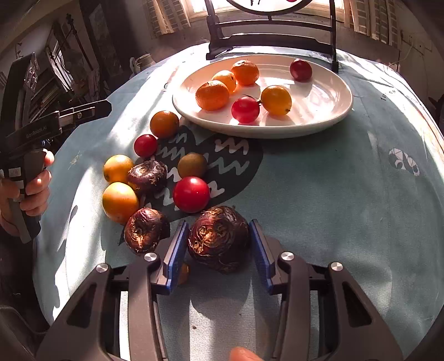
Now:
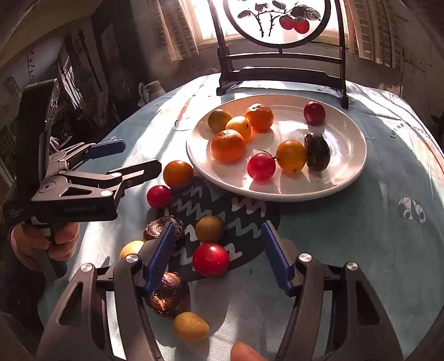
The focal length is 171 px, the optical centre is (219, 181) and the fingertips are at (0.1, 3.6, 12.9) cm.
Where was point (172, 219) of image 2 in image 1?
[156, 162]
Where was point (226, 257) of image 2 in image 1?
[207, 190]
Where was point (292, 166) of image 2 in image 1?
[277, 107]
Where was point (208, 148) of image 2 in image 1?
[194, 101]
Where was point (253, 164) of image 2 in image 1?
[236, 106]
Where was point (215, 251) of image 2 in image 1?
[195, 183]
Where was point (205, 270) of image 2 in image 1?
[184, 203]
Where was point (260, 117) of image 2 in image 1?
[246, 72]
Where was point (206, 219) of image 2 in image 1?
[188, 155]
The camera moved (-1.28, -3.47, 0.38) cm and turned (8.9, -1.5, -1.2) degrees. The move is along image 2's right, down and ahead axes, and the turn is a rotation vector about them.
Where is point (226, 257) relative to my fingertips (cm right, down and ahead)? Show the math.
In image 1: (207, 190)
Lens distortion: too large to triangulate
Depth by eye ~ 12.9 cm
Right of the camera ~ 0.6 cm
Down from the camera ~ 6.2 cm
Offset = (right, down, depth) - fingertips = (0.6, 6.2, 12.9) - (0.1, 3.6, 12.9) = (0.5, 2.6, 0.0) cm
Is that point where the fingertips would close? no
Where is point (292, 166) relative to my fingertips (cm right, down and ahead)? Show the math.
In image 1: (277, 107)
Lens distortion: too large to triangulate
Depth by eye ~ 17.3 cm
Right of the camera ~ 7.9 cm
Down from the camera ~ -1.6 cm
Offset = (right, down, depth) - fingertips = (7.9, -1.6, 17.3) - (0.1, 3.6, 12.9) = (7.8, -5.2, 4.4) cm
Is that point where the fingertips would close? no
